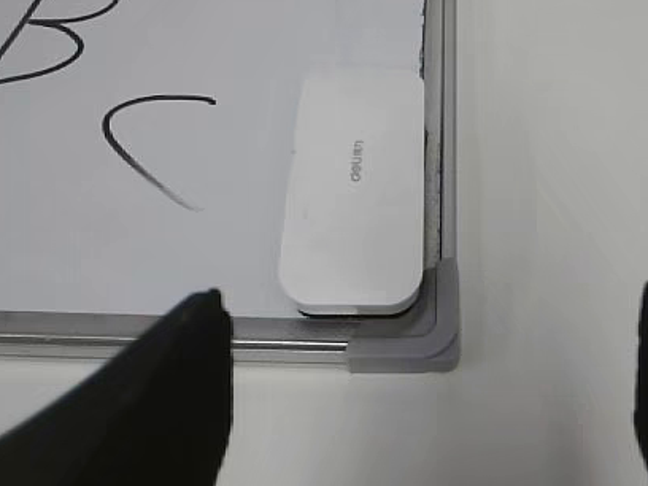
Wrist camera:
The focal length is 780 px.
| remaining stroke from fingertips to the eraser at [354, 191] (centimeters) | 21.9 |
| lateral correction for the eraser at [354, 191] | left |
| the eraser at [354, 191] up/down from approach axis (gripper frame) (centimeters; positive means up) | -7.8 |
